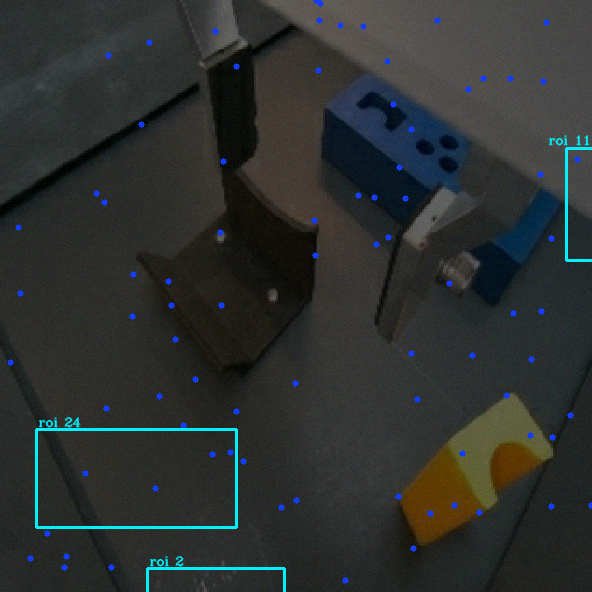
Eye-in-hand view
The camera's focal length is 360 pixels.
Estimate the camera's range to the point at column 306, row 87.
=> 49.6 cm
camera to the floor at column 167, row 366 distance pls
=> 31.3 cm
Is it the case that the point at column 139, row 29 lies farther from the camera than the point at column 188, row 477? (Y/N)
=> Y
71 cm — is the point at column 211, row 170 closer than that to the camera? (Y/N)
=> Y
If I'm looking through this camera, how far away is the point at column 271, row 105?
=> 47.7 cm
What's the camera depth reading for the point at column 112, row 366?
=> 31.2 cm
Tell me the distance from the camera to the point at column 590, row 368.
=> 30.8 cm
